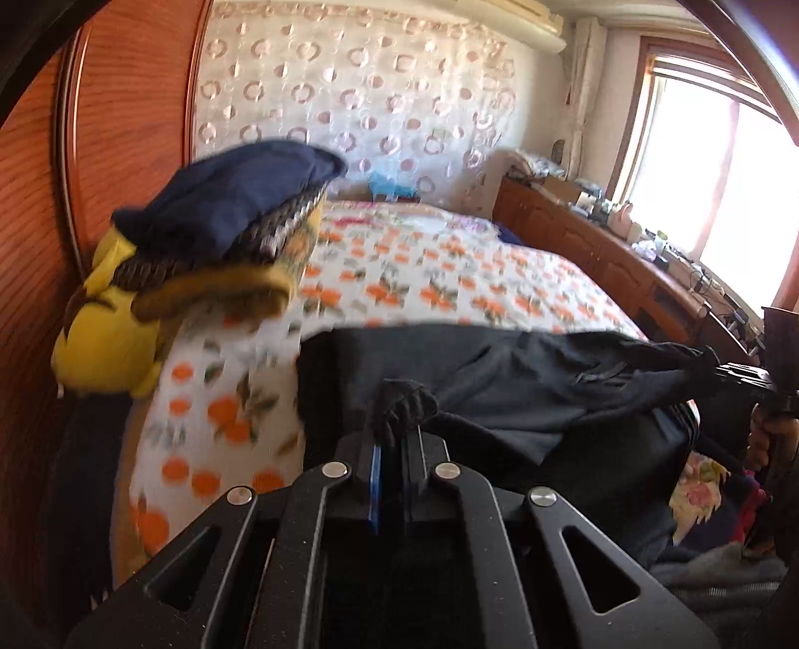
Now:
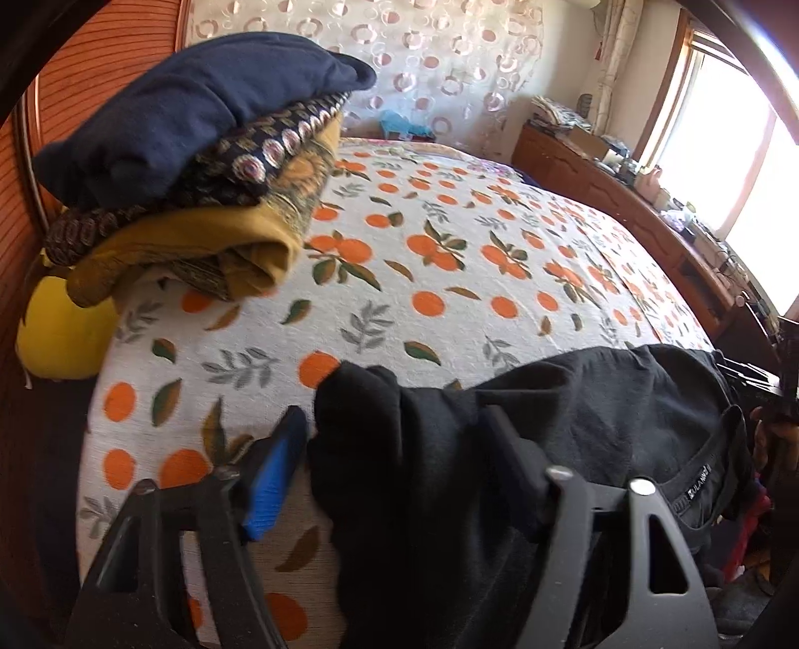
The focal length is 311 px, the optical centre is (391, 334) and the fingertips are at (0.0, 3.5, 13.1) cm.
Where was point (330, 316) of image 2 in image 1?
[312, 332]
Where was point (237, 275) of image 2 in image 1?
[259, 306]
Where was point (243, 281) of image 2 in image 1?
[262, 310]
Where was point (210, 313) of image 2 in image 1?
[241, 327]
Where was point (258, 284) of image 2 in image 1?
[271, 312]
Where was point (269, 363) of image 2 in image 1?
[276, 356]
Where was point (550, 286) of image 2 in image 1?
[472, 314]
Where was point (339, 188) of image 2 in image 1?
[322, 254]
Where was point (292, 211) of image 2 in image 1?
[291, 270]
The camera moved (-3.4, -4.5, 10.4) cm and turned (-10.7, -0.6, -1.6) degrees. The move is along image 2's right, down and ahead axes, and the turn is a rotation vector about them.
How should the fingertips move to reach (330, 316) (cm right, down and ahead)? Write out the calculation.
In image 1: (312, 332)
Lens distortion: small
Without the rotation = (312, 332) rotated by (10.7, 0.6, 1.6) degrees = (315, 271)
Parallax in y = 271 - 316 = -45 px
Pixels from centre = 271 - 334 = -63 px
Depth = (focal length · move down - pixels from centre · move ahead) / parallax = (311 · (-4.5) - (-63) · 10.4) / (-45) = (-1399.5 - (-655.2)) / (-45) = -744.3 / (-45) = 16.5 cm
Right of the camera = (x - centre x) · depth / focal length = (330 - 391) · 16.5 / 311 = -3.2 cm
Down from the camera = (y - centre y) · depth / focal length = (316 - 334) · 16.5 / 311 = -1.0 cm
From the fingertips = (right, down, depth) - fingertips = (-3.2, -1.0, 16.5) - (0.0, 3.5, 13.1) = (-3.2, -4.5, 3.4) cm
Between the fingers? no
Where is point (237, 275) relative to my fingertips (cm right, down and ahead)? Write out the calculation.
In image 1: (259, 306)
Lens distortion: noticeable, but triangulation still works here
Without the rotation = (259, 306) rotated by (10.7, 0.6, 1.6) degrees = (260, 242)
Parallax in y = 242 - 275 = -33 px
Pixels from centre = 242 - 334 = -92 px
Depth = (focal length · move down - pixels from centre · move ahead) / parallax = (311 · (-4.5) - (-92) · 10.4) / (-33) = (-1399.5 - (-956.8)) / (-33) = -442.7 / (-33) = 13.4 cm
Right of the camera ≈ -7.4 cm
Down from the camera ≈ -2.8 cm
From the fingertips = (right, down, depth) - fingertips = (-7.4, -2.8, 13.4) - (0.0, 3.5, 13.1) = (-7.4, -6.3, 0.3) cm
Between the fingers? no
